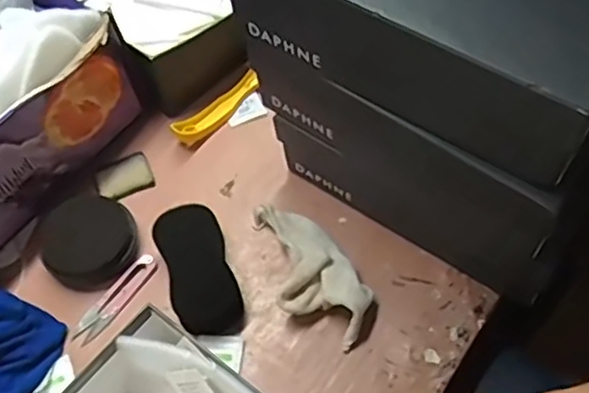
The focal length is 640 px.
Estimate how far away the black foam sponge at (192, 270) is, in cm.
63.8
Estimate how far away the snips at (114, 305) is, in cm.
63.6
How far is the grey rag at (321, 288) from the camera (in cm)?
62.8
